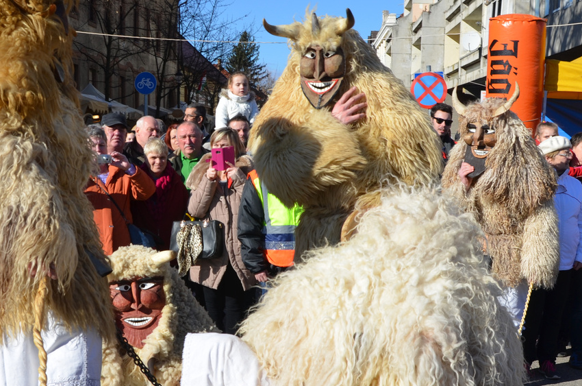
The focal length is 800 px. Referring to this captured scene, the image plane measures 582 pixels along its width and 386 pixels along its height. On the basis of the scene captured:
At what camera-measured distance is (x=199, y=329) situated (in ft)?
12.1

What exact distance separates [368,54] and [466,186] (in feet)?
7.50

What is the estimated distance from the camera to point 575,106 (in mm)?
9987

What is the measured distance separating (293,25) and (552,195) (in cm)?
281

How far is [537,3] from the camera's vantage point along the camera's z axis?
2454cm

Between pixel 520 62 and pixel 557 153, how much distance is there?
274cm

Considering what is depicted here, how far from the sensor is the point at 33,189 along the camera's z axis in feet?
8.49

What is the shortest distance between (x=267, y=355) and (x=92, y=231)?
899 millimetres

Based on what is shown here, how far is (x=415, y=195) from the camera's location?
2.56 m

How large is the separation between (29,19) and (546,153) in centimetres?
455

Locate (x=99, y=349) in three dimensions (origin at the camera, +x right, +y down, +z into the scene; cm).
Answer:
(-71, 58, 288)

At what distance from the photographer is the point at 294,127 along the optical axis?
3.40 metres

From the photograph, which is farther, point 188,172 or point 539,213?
point 188,172

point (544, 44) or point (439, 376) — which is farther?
point (544, 44)

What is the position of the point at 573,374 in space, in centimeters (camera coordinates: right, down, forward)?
(225, 145, 648)

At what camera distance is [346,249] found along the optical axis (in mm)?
2473

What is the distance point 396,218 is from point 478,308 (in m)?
0.36

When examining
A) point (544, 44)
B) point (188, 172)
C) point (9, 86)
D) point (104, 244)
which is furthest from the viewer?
point (544, 44)

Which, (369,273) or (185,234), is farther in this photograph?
(185,234)

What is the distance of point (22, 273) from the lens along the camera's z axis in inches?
103

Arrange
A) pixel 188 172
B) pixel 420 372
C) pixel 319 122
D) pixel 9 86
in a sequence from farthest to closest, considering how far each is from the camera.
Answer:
pixel 188 172 > pixel 319 122 > pixel 9 86 > pixel 420 372

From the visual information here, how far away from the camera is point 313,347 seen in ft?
7.65

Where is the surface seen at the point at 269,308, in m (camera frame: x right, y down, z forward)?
(-0.07, 0.37, 2.55)
